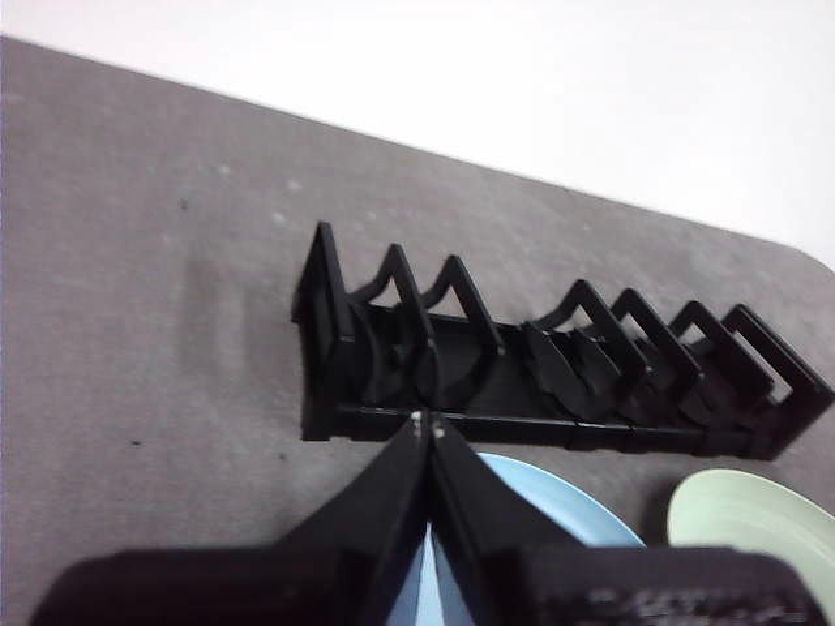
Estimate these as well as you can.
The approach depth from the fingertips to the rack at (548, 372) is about 299 mm.
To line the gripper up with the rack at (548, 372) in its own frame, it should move 91 mm to the right and 127 mm down.
